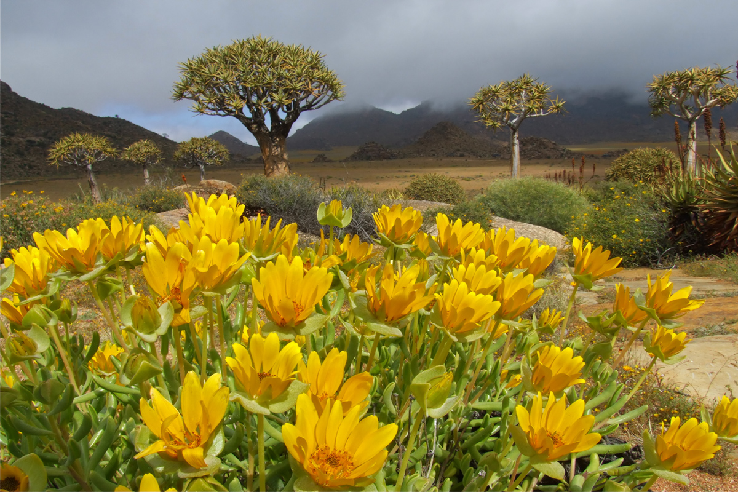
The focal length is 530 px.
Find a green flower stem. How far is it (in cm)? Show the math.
Pixel: (221, 337)
Opposite edges: (218, 293), (225, 380)
Size in pixels = sqrt((225 - 218)**2 + (380 - 293)**2) = 87 px
Real size ~ 5.6 cm
Distance = focal length * real size / size in pixels = 530 * 5.6 / 87 = 34.1 cm
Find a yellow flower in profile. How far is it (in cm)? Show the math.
Pixel: (187, 422)
Opposite edges: (137, 459), (220, 374)
Size in pixels = sqrt((220 - 137)**2 + (459 - 374)**2) = 119 px
Real size ~ 7.0 cm
Distance = focal length * real size / size in pixels = 530 * 7.0 / 119 = 31.2 cm
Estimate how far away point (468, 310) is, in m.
0.325
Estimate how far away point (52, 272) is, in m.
0.338
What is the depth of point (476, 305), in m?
0.326
